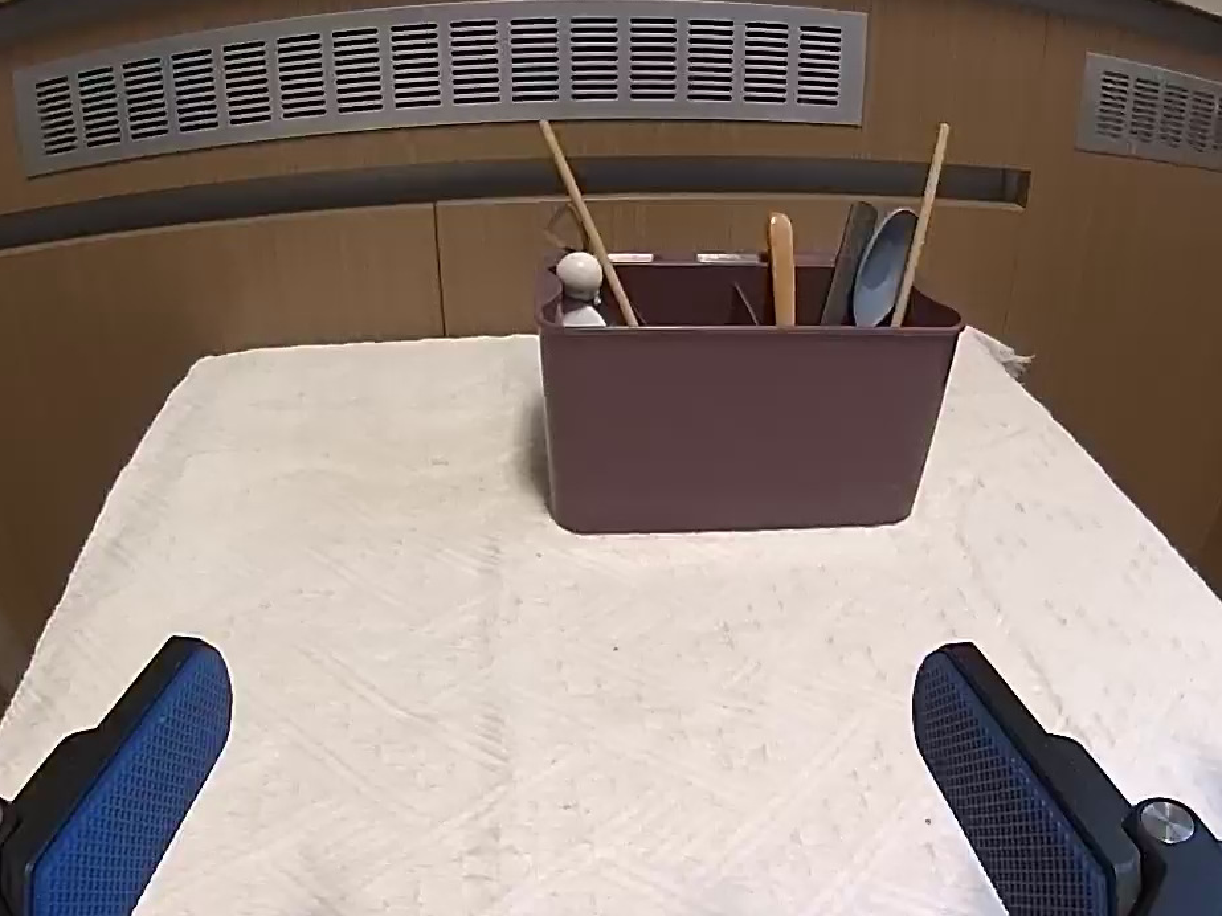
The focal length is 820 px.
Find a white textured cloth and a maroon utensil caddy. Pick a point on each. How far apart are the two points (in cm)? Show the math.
White textured cloth: at (568, 884), depth ≈ 22.2 cm
Maroon utensil caddy: at (694, 418), depth ≈ 34.4 cm
Difference across the image ≈ 15.3 cm
Depth difference = 34.4 − 22.2 = 12.2 cm
Straight-line distance = √(difference across the image² + depth difference²) = √(15.3² + 12.2²) = 19.6 cm
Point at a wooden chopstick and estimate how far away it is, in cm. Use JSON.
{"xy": [907, 264], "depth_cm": 37.5}
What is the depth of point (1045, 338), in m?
0.605
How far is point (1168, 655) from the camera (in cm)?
27.8
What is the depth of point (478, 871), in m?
0.226
